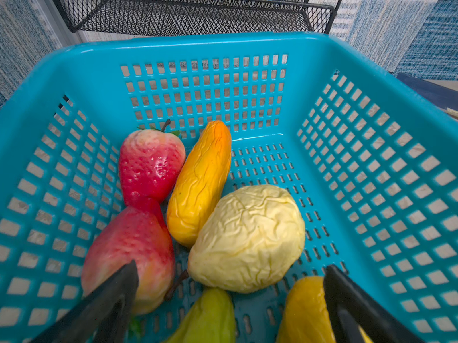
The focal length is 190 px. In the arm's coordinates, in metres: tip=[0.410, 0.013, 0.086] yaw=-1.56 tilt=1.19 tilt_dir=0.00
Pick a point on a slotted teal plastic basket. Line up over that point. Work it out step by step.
Slotted teal plastic basket: pixel (402, 189)
Spot straight below the gripper: (226, 291)
Gap right in the image ~ 0.125 m
Gap up in the image ~ 0.054 m
Image right, in the arm's axes = (cos(yaw), sin(yaw)) = (cos(-1.56), sin(-1.56)) = (0.011, -1.000)
Image up, in the arm's axes = (-sin(yaw), cos(yaw)) = (1.000, 0.011)
Move = gap right * image right + gap up * image up = 0.125 * (0.011, -1.000) + 0.054 * (1.000, 0.011) = (0.055, -0.124) m
Target = tip + move = (0.410, 0.013) + (0.055, -0.124) = (0.465, -0.111) m
Distance to move = sqrt(0.055**2 + (-0.124)**2) = 0.136 m
Lined up before moving (within 0.02 m)? 0.136 >= 0.02, so no
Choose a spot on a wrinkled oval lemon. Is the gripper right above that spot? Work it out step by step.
Wrinkled oval lemon: pixel (247, 248)
Spot straight below the gripper: (226, 291)
Gap right in the image ~ 0.012 m
Gap up in the image ~ 0.016 m
Image right, in the arm's axes = (cos(yaw), sin(yaw)) = (cos(-1.56), sin(-1.56)) = (0.011, -1.000)
Image up, in the arm's axes = (-sin(yaw), cos(yaw)) = (1.000, 0.011)
Move = gap right * image right + gap up * image up = 0.012 * (0.011, -1.000) + 0.016 * (1.000, 0.011) = (0.016, -0.012) m
Target = tip + move = (0.410, 0.013) + (0.016, -0.012) = (0.426, 0.001) m
Distance to move = sqrt(0.016**2 + (-0.012)**2) = 0.02000 m
Lined up (within 0.02 m)? 0.02000 >= 0.02, so no
